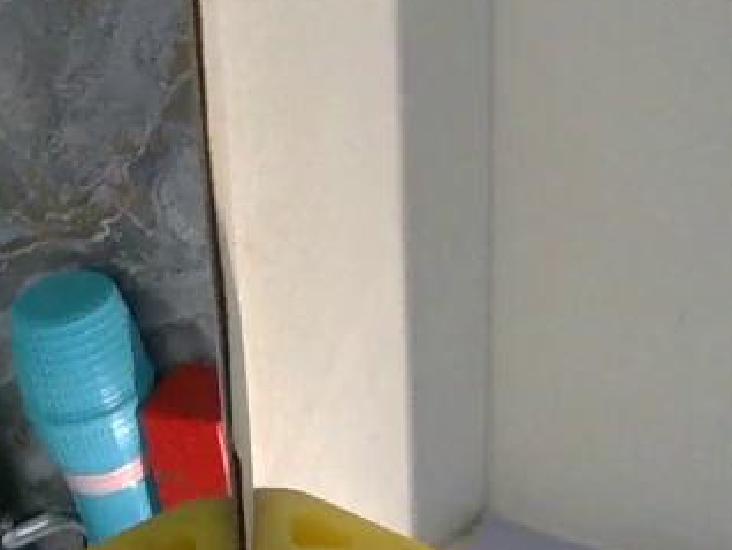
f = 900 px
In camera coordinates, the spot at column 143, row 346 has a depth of 30.4 centimetres.
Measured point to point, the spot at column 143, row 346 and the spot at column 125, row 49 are 10.1 centimetres apart.
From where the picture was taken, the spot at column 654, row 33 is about 20.9 centimetres away.
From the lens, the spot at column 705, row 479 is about 24.5 centimetres away.
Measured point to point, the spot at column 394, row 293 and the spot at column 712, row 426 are 8.7 centimetres apart.
